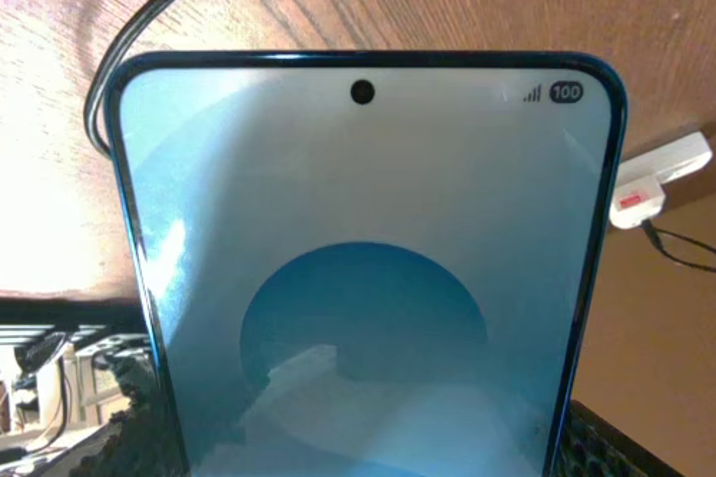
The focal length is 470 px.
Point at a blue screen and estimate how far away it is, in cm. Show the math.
Location: (367, 287)
Edge pixels: (145, 291), (580, 291)
Apparent span = 580 − 145 = 435 px
Actual span ≈ 7.4 cm
Depth = focal length × actual span / apparent span = 470 × 7.4 / 435 = 8.0 cm
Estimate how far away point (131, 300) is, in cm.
43.4
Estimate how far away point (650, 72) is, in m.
0.312
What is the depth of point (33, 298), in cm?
36.4
